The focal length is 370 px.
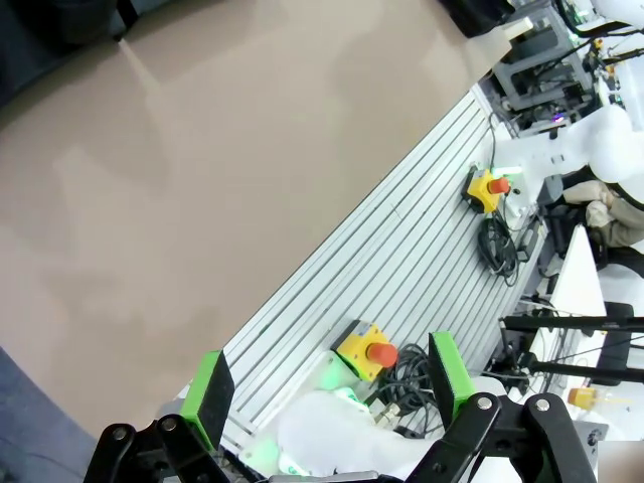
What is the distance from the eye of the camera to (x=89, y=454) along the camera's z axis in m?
0.946

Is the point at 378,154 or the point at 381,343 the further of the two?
the point at 381,343

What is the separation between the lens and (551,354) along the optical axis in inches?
35.11

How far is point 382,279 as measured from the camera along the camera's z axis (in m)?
0.689

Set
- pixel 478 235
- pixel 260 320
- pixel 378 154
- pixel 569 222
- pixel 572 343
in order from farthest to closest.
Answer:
1. pixel 569 222
2. pixel 572 343
3. pixel 478 235
4. pixel 260 320
5. pixel 378 154

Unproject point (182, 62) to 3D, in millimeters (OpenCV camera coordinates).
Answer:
(-163, -215, 367)

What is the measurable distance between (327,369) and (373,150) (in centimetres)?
37.1

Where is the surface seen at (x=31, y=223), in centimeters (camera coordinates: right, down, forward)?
(-28.9, -2.3, 28.0)

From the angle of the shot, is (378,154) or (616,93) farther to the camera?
(616,93)

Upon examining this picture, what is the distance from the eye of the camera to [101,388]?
310 millimetres

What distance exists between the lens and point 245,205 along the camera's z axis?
0.407 meters

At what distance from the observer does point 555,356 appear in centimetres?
91.7

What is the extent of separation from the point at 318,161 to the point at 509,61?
8.035 ft

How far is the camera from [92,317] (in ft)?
1.024

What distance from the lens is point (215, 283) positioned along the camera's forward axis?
1.265 ft

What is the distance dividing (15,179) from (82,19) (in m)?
0.175

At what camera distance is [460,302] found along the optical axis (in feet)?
2.662

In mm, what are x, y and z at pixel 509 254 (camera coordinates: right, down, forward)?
(493, 17, 879)

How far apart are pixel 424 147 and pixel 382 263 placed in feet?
0.934

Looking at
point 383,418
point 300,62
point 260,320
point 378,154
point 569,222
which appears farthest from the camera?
point 569,222

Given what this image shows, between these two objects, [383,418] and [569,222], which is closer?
[383,418]

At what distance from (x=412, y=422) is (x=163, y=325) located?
567 millimetres

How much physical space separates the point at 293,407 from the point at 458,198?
0.589 metres
